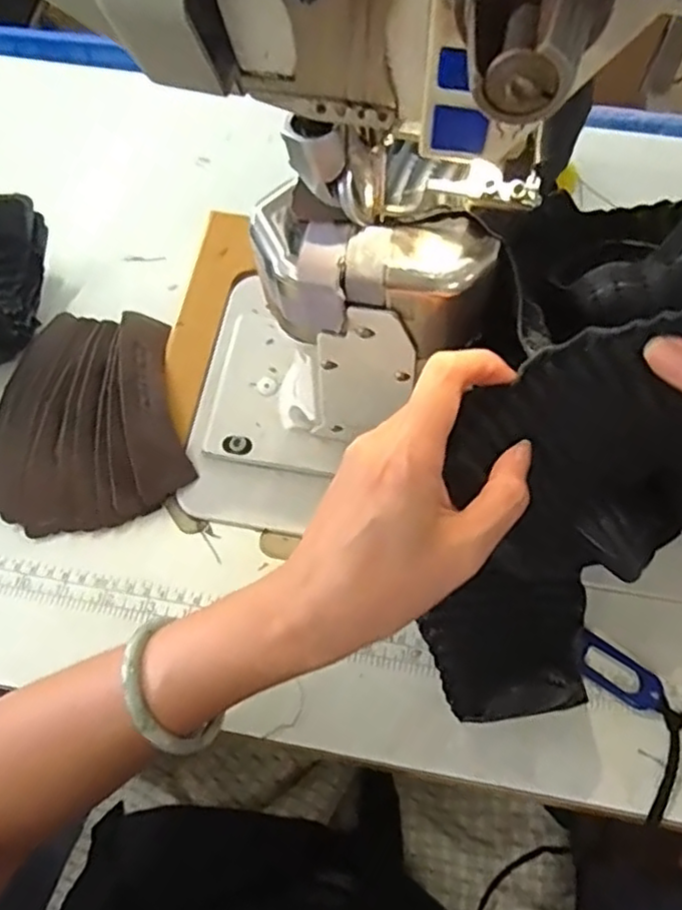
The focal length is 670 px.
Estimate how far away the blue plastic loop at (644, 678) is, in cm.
36.6
